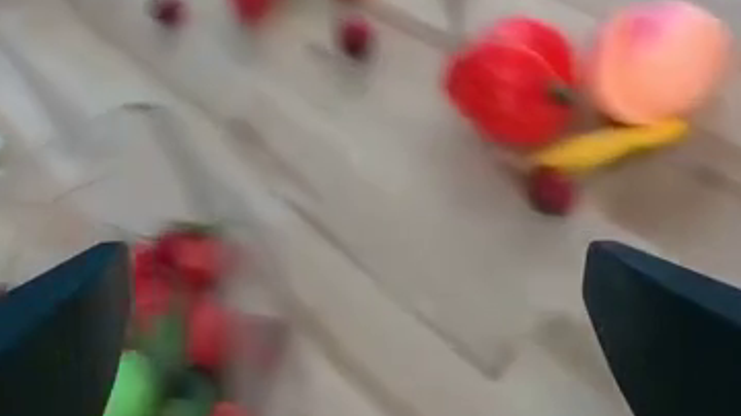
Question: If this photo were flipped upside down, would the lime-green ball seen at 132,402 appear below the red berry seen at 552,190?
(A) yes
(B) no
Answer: (B) no

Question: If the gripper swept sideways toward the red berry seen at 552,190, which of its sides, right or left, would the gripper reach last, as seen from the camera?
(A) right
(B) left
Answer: (A) right

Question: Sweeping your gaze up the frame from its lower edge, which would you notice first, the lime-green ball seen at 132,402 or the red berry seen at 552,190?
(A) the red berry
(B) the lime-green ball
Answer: (B) the lime-green ball

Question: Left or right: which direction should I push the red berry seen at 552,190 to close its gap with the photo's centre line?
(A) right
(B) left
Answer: (B) left

